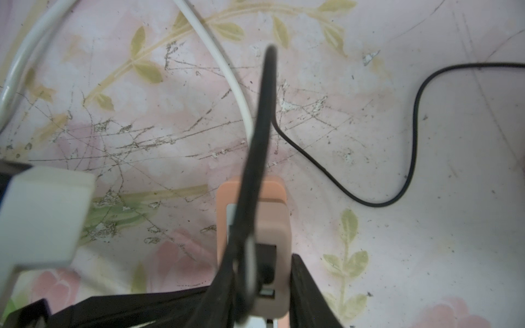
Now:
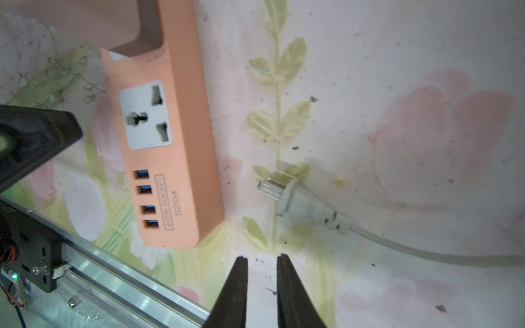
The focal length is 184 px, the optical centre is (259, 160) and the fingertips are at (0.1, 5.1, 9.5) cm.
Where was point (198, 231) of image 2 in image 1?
out of view
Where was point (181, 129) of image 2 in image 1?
out of view
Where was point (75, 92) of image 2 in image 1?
[134, 229]
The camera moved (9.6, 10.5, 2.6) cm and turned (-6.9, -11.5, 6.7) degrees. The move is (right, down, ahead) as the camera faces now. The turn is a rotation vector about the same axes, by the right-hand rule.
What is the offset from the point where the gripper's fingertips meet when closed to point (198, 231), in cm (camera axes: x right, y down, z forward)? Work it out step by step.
In image 1: out of view, so can't triangulate
Estimated depth ≈ 11.2 cm
Right of the camera ≈ -3.7 cm
Down from the camera ≈ 4.0 cm
From the fingertips = (right, down, depth) - fingertips = (-3.7, 4.0, 11.2) - (0.1, 5.1, 9.5) = (-3.8, -1.1, 1.7) cm
Would the fingertips close on that exact spot? no
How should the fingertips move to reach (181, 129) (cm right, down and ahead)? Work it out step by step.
In image 1: out of view, so can't triangulate
Estimated depth ≈ 10.4 cm
Right of the camera ≈ -4.4 cm
Down from the camera ≈ -1.6 cm
From the fingertips = (right, down, depth) - fingertips = (-4.4, -1.6, 10.4) - (0.1, 5.1, 9.5) = (-4.5, -6.7, 0.9) cm
Would the fingertips close on that exact spot? no
